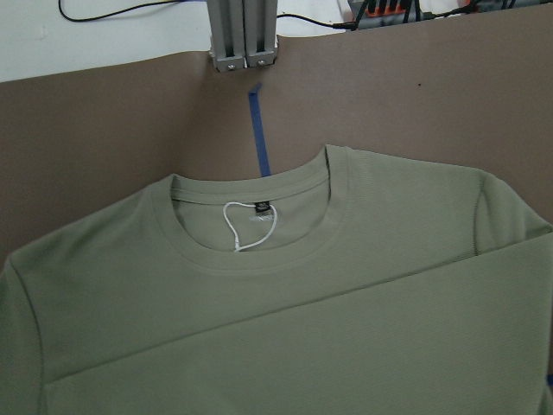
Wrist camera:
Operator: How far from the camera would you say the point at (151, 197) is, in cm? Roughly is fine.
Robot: Maybe 40 centimeters.
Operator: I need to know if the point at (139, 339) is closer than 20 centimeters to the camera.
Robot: nope
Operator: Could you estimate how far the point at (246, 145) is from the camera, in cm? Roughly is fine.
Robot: Its depth is about 42 centimeters.
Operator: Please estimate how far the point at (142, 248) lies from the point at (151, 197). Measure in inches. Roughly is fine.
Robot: The distance is about 2 inches.
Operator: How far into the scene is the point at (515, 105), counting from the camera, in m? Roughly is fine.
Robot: It's 0.44 meters away.
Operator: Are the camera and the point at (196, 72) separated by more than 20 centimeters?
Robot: yep
